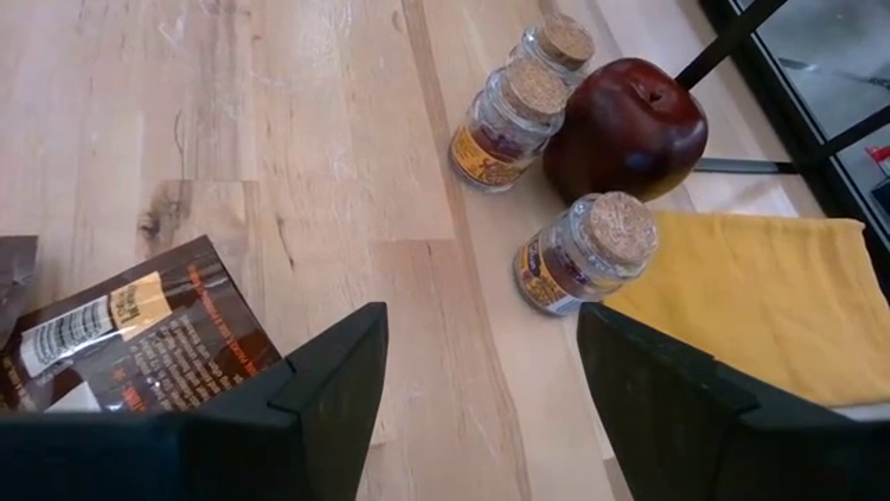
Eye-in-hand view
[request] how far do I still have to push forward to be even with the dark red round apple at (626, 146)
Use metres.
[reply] around 0.105 m
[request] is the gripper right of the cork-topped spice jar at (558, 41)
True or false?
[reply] false
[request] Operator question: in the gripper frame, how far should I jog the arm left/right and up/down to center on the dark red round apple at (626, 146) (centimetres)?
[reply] right: 6.9 cm; up: 2.8 cm
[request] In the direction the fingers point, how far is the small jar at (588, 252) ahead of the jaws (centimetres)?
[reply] around 6.8 cm
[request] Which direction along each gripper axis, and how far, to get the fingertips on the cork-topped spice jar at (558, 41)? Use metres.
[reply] right: 0.044 m; up: 0.073 m; forward: 0.140 m
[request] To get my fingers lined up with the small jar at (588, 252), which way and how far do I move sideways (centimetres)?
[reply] right: 4.6 cm
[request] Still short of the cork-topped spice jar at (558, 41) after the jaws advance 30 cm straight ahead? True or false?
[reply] false
